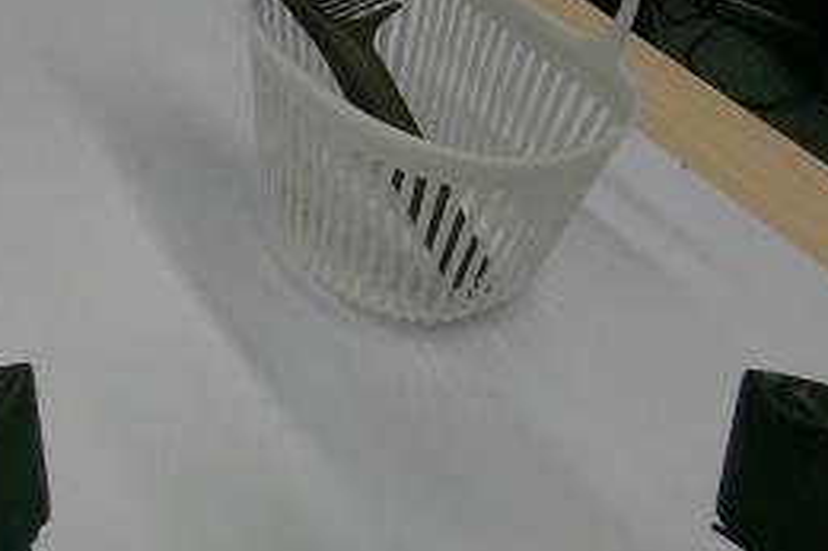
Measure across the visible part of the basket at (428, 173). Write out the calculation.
True size ≈ 12.5 cm
Edge pixels: (256, 144), (616, 144)
Apparent size = 616 − 256 = 360 px
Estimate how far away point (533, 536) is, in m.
0.232
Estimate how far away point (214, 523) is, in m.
0.229
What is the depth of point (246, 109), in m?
0.342
